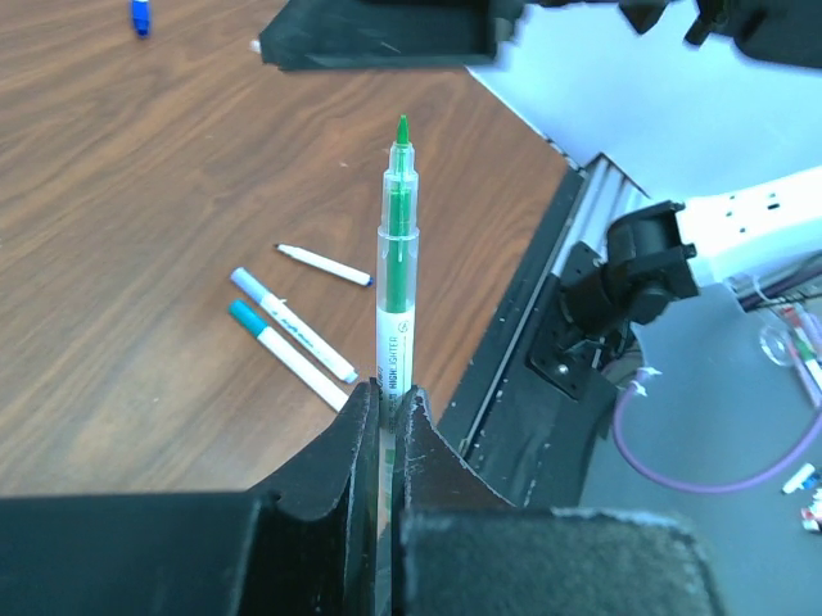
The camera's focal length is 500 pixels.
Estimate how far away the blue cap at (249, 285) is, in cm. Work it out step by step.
Real size ≈ 2.9 cm
Edge pixels: (234, 271), (262, 297)
Size in pixels = sqrt((262 - 234)^2 + (297 - 271)^2) = 38 px
Distance from the camera = focal length * real size / size in pixels = 500 * 2.9 / 38 = 38.2 cm
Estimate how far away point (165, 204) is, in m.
0.381
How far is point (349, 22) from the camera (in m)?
0.166
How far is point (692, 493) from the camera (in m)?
0.518
